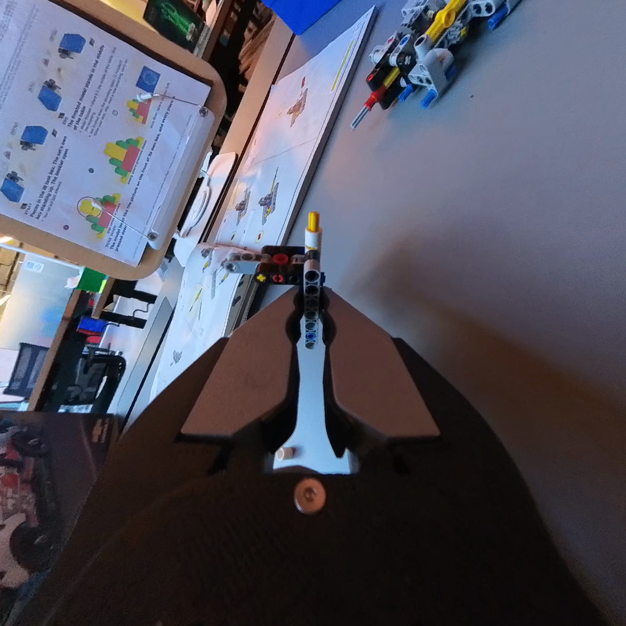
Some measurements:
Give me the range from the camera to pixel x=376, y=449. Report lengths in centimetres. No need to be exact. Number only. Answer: 6
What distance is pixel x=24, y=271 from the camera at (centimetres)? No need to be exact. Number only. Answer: 494
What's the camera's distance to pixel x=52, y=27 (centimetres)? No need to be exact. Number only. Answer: 35
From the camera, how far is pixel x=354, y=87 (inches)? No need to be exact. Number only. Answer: 10
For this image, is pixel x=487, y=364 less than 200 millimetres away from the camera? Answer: Yes
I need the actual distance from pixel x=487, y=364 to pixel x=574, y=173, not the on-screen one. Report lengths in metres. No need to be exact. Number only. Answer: 0.08
